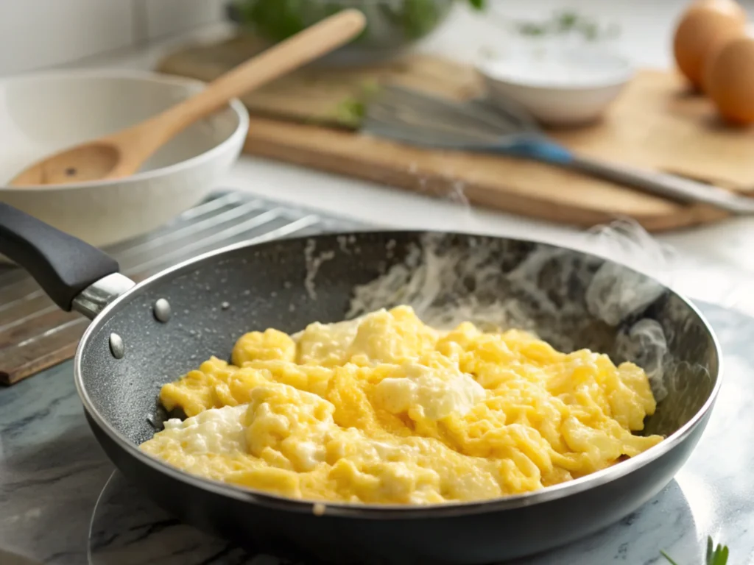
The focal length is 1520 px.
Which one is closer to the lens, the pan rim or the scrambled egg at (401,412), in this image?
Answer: The pan rim
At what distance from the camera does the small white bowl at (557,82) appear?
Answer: 1179 mm
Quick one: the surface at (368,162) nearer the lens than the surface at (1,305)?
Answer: No
